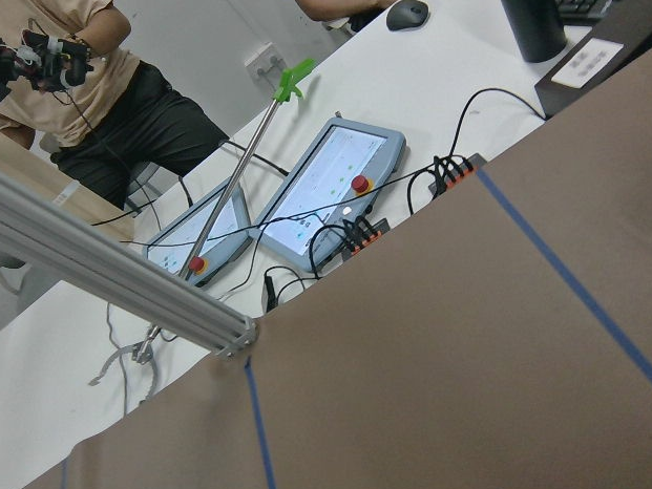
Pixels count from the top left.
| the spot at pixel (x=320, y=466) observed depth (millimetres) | 532 |
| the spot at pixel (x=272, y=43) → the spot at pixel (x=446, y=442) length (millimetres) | 2212 |
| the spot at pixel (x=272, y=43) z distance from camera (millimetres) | 2320 |
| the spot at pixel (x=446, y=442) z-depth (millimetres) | 469 |
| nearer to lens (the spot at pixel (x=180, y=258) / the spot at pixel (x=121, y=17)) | spot at pixel (x=180, y=258) |
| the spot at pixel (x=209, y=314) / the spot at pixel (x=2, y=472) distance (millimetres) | 855 |
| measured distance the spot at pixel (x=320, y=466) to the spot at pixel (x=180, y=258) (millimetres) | 646 |
